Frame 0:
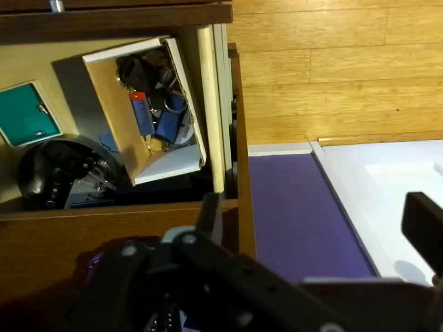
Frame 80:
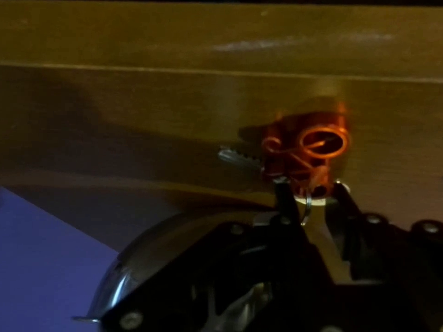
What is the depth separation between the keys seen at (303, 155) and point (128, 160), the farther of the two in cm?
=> Roughly 3.8 cm farther from the camera.
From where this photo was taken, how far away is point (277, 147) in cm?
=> About 13.7 cm.
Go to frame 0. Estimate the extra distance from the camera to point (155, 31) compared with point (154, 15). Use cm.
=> Roughly 5.4 cm.
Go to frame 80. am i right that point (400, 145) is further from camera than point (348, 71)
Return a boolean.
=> True
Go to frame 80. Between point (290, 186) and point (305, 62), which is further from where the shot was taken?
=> Point (290, 186).
